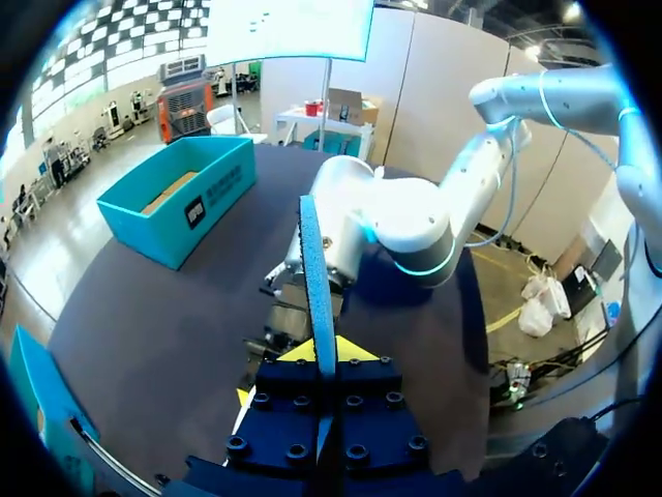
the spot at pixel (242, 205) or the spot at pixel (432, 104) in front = spot at pixel (242, 205)
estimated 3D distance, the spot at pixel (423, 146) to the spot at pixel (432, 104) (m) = 0.42
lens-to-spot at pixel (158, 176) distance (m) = 0.49
